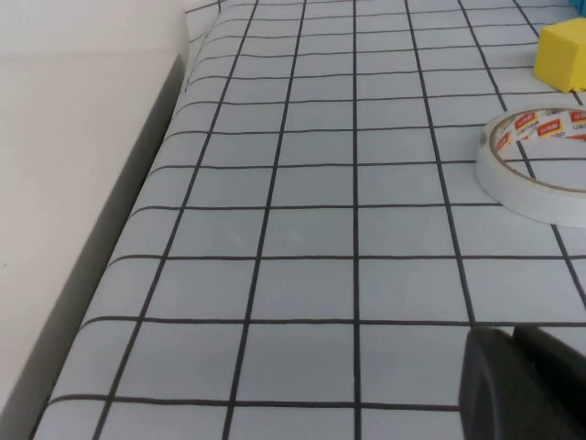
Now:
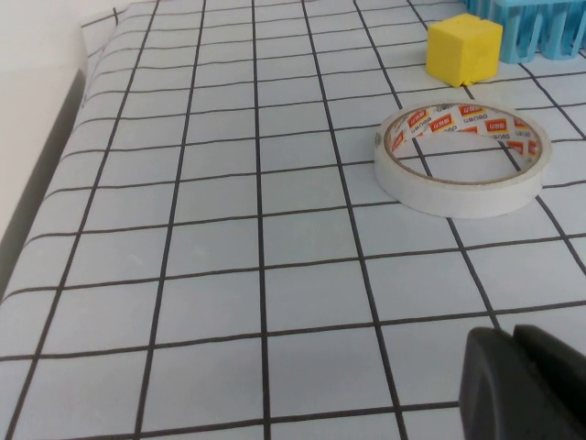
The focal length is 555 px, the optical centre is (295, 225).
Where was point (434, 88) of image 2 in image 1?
[542, 92]
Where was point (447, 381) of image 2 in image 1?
hidden
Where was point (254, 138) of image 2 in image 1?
[351, 130]
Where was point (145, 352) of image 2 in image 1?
[240, 325]
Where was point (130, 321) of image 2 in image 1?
[227, 295]
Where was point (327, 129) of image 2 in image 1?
[426, 126]
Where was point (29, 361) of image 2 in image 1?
[134, 323]
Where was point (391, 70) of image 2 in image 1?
[496, 70]
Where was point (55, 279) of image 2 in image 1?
[159, 248]
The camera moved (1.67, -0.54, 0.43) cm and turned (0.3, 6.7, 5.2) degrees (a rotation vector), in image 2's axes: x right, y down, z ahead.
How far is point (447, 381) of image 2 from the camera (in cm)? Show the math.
In image 1: hidden, so can't triangulate
Depth by eye ~ 23.4 cm
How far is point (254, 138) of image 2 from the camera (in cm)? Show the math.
In image 1: (351, 130)
Lens distortion: small
Corrected for the turn = (351, 130) rotated by (-0.3, -6.7, -5.2) degrees = (277, 132)
Shift in x = 277 - 254 = 23 px
Pixels from centre = 277 - 295 = -18 px
Depth = (focal length * move right - pixels from centre * move ahead) / shift = (555 * 1.67 - (-18) * 0.43) / 23 = (926.85 - (-7.74)) / 23 = 934.59 / 23 = 40.6 cm
